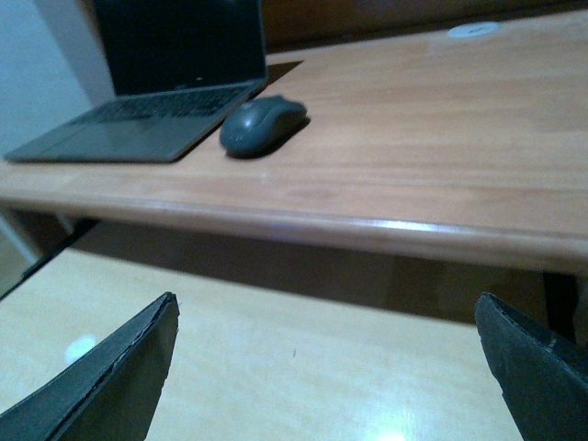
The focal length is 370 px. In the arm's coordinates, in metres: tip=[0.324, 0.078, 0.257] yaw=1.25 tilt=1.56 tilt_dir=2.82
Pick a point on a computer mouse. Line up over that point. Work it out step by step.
Computer mouse: pixel (258, 128)
Spot straight below the gripper: (344, 430)
Gap right in the picture ≈ -0.042 m
Gap up in the picture ≈ 0.244 m
Picture right, in the arm's axes = (cos(yaw), sin(yaw)) = (cos(1.25), sin(1.25)) = (0.315, 0.949)
Picture up, in the arm's axes = (-sin(yaw), cos(yaw)) = (-0.949, 0.315)
Move = gap right × picture right + gap up × picture up = -0.042 × (0.315, 0.949) + 0.244 × (-0.949, 0.315) = (-0.245, 0.037) m
Goal = tip + move = (0.324, 0.078) + (-0.245, 0.037) = (0.079, 0.115) m
Distance to move = √((-0.245)² + 0.037²) = 0.248 m
Lined up before moving (within 0.02 m)? 0.248 ≥ 0.02, so no
